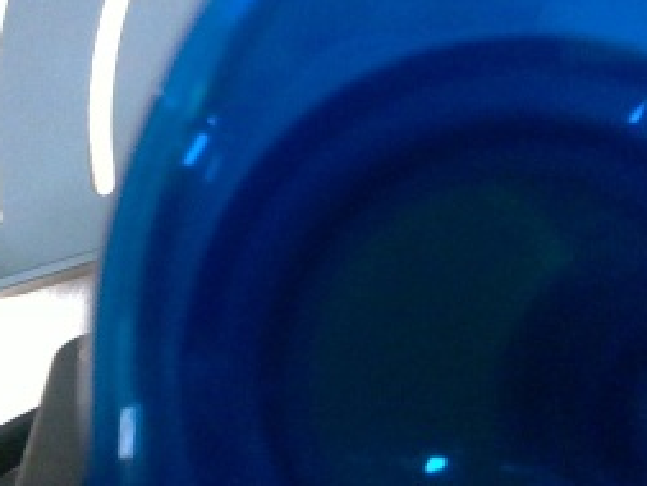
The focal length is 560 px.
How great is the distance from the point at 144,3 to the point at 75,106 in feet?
0.136

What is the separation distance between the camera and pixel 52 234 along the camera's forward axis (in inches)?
7.16

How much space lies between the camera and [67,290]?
18.3 centimetres

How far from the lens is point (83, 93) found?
182 millimetres

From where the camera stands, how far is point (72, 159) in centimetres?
18.2

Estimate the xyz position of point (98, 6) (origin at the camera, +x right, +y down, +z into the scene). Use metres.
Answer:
(-0.076, -0.080, 0.182)

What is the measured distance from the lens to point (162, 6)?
7.19 inches

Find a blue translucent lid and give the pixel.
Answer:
[471,251]

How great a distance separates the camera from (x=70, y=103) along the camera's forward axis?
18.2cm

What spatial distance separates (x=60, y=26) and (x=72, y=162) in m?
0.046

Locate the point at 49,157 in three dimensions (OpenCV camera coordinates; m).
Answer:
(-0.092, -0.029, 0.182)

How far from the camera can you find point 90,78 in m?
0.182

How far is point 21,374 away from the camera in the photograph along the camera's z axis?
0.183 m
